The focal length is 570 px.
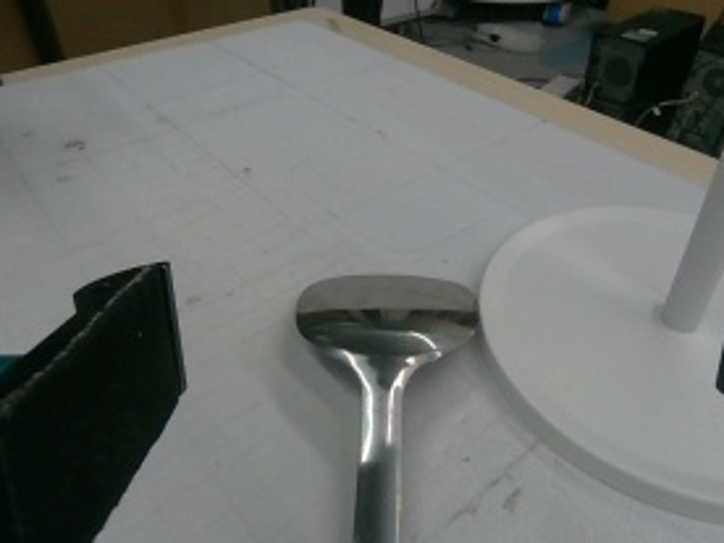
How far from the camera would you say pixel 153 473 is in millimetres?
246

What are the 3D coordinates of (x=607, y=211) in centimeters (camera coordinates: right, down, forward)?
(16.0, -3.9, 36.2)

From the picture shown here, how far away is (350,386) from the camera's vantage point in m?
0.277

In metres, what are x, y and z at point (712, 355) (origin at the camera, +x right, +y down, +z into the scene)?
(0.170, 0.041, 0.268)

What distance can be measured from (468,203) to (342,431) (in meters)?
0.200

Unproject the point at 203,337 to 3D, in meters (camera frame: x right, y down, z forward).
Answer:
(-0.083, 0.035, 0.307)

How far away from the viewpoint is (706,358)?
0.873 ft

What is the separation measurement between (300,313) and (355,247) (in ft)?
0.277

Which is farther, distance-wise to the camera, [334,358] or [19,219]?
[19,219]

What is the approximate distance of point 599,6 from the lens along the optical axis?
3032mm

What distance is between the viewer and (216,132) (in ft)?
1.618

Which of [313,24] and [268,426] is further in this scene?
[313,24]

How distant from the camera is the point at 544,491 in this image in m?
0.232

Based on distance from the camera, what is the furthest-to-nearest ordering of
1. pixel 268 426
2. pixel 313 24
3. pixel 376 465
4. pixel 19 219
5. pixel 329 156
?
1. pixel 313 24
2. pixel 329 156
3. pixel 19 219
4. pixel 268 426
5. pixel 376 465

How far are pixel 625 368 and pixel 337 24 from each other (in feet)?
2.168

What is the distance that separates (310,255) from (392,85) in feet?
0.910

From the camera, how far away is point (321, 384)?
280mm

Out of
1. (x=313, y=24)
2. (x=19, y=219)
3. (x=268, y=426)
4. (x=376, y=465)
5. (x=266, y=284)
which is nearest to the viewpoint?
(x=376, y=465)

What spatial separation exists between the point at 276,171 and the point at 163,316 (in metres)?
0.364

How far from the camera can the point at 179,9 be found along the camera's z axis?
1.882m

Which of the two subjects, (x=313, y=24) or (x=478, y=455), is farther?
(x=313, y=24)

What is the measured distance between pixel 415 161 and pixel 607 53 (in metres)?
1.442

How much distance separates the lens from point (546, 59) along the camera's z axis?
2.460 metres
